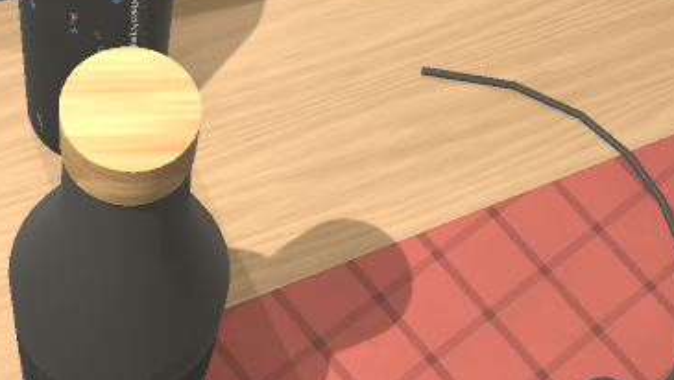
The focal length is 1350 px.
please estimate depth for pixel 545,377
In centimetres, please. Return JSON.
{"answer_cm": 52.4}
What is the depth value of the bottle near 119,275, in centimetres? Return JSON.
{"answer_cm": 32.6}
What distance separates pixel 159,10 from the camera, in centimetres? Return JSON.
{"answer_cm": 44.5}
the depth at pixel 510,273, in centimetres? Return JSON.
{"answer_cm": 54.0}
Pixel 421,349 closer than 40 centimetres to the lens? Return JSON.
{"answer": false}
